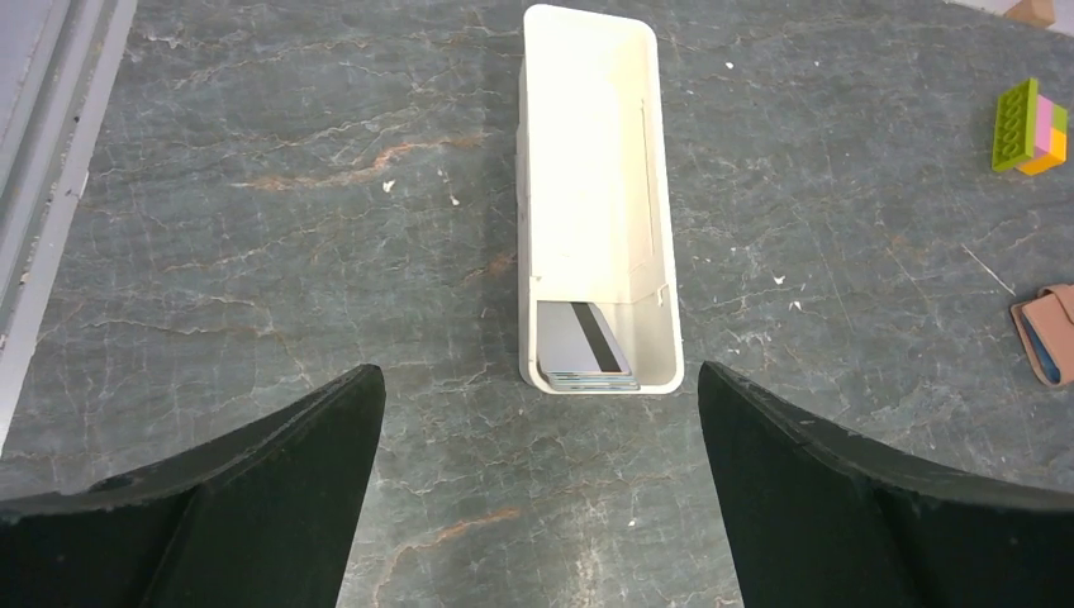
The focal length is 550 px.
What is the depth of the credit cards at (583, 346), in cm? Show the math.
True span ≈ 5.2 cm
Edge pixels: (537, 346), (618, 346)
Span in the image = 618 - 537 = 81 px
Depth = focal length * true span / span in the image = 550 * 5.2 / 81 = 35.3 cm
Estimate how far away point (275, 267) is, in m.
0.357
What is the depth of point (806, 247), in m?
0.462
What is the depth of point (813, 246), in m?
0.465
